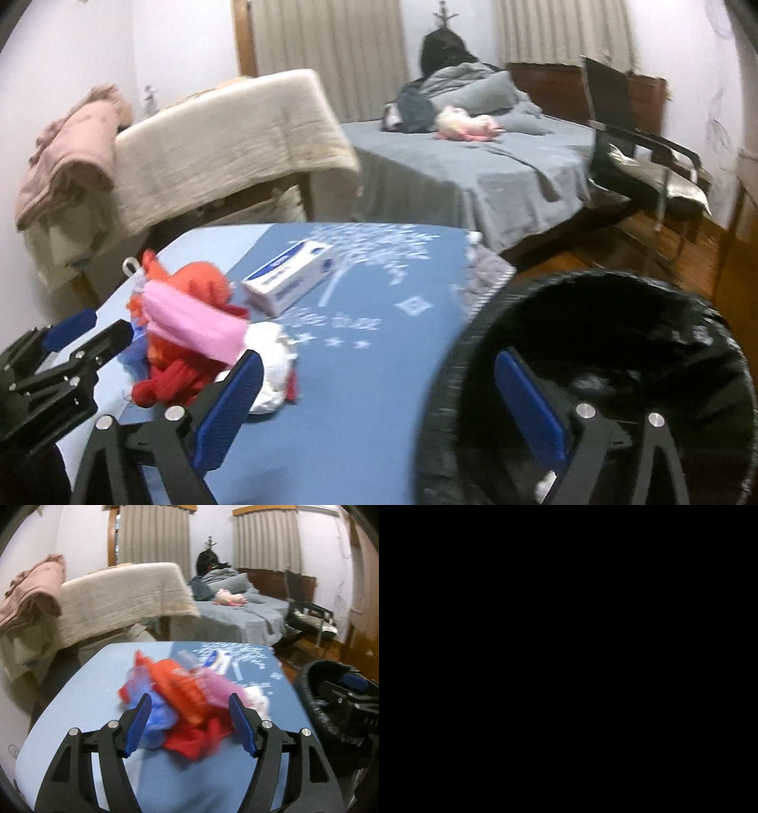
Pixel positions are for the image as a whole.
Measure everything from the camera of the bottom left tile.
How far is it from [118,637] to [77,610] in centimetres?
151.5

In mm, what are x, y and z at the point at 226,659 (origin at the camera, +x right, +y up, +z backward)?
(80, 2, -315)

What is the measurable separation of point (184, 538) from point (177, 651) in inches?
118.56

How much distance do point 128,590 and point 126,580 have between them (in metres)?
0.044

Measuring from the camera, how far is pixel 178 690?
6.66 inches

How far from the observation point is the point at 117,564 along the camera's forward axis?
1.808 meters

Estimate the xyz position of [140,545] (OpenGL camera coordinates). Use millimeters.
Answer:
(-875, 1994, -1829)

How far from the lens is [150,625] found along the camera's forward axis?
84.56 inches

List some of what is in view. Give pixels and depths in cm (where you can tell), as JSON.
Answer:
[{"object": "bin", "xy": [314, 706]}, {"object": "blue table", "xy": [83, 694], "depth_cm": 26.2}, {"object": "white wad", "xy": [255, 699], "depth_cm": 19.4}]

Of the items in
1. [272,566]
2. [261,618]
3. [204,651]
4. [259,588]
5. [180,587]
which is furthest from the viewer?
[259,588]

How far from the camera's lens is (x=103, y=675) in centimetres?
32.6

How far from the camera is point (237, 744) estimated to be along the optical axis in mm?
178

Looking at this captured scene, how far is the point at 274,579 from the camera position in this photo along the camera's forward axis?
209.9 cm

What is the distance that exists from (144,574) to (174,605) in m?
0.206

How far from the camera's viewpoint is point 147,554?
199.4 centimetres

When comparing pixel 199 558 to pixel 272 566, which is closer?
pixel 272 566

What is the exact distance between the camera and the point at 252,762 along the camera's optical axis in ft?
0.490

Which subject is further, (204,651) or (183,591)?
(183,591)
